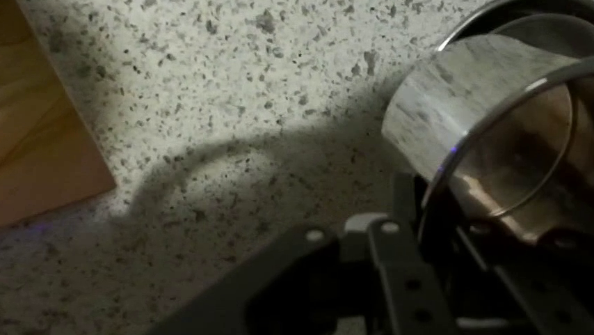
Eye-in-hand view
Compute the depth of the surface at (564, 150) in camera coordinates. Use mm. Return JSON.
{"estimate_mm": 221}
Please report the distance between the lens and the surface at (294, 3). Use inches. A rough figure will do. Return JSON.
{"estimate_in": 11}
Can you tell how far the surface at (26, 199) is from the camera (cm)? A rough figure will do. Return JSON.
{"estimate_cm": 30}
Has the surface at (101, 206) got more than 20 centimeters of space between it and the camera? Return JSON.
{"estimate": true}
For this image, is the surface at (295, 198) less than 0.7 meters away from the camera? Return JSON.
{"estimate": true}
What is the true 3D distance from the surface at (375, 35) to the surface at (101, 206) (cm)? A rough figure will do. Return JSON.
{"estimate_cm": 19}
